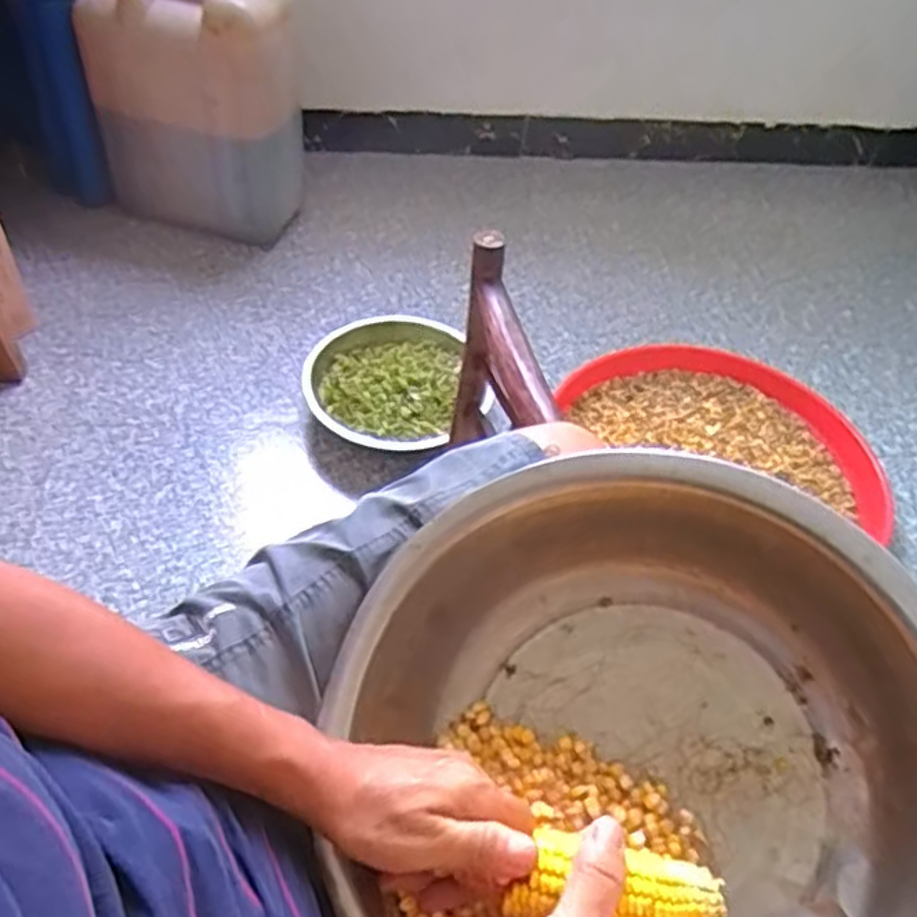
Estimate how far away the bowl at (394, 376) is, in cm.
123.1
